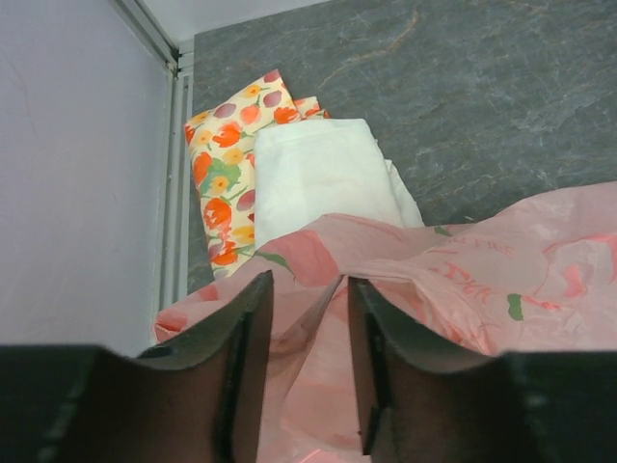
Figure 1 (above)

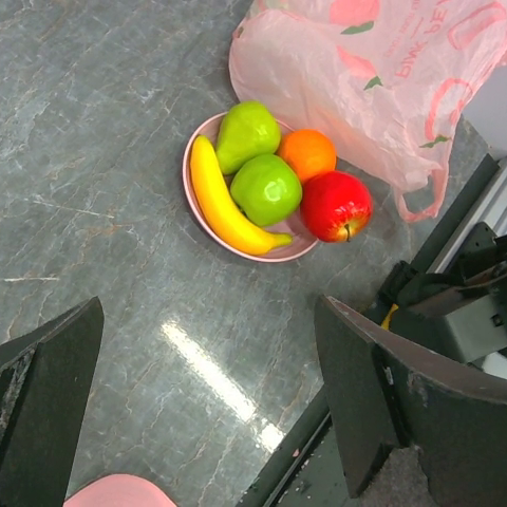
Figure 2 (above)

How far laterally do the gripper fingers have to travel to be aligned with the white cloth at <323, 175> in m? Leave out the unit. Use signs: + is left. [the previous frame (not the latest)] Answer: -0.012
